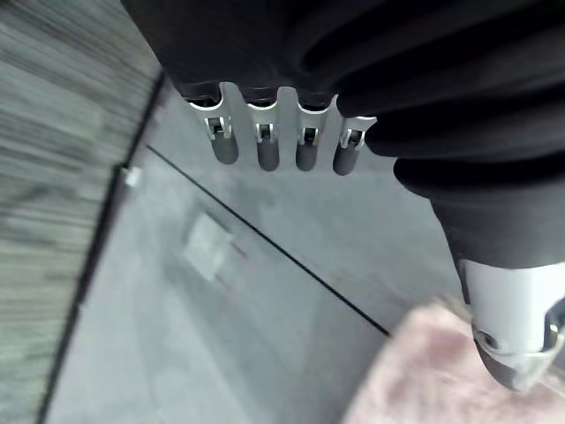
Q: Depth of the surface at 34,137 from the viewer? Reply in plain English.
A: In camera coordinates, the surface at 34,137 has a depth of 0.493m.
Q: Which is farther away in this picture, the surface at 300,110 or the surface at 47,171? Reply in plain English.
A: Looking at the surface at 300,110 and the surface at 47,171, the one further back is the surface at 47,171.
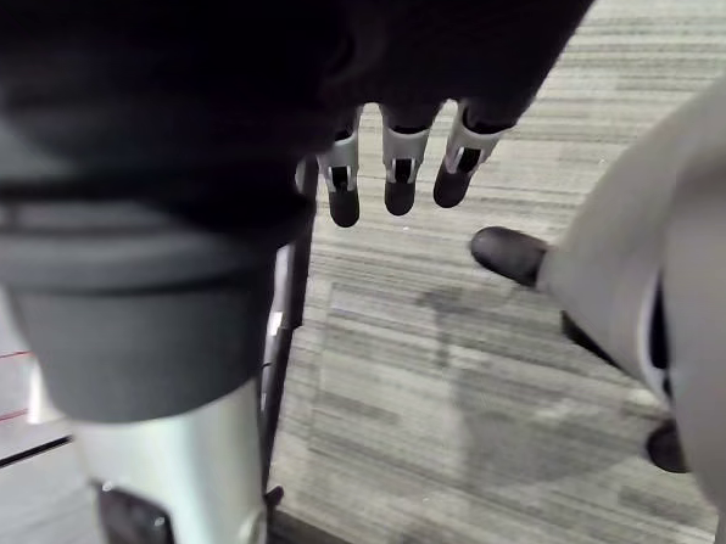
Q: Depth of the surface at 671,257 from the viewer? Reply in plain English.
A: In camera coordinates, the surface at 671,257 has a depth of 0.086m.
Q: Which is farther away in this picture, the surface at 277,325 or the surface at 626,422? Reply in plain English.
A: Looking at the surface at 277,325 and the surface at 626,422, the one further back is the surface at 277,325.
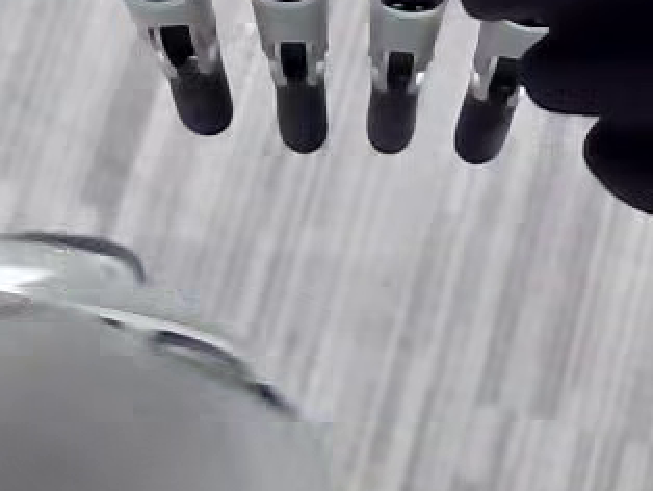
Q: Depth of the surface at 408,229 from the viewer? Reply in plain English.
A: In camera coordinates, the surface at 408,229 has a depth of 0.596m.
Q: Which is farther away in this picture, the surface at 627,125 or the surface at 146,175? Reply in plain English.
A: Looking at the surface at 627,125 and the surface at 146,175, the one further back is the surface at 146,175.
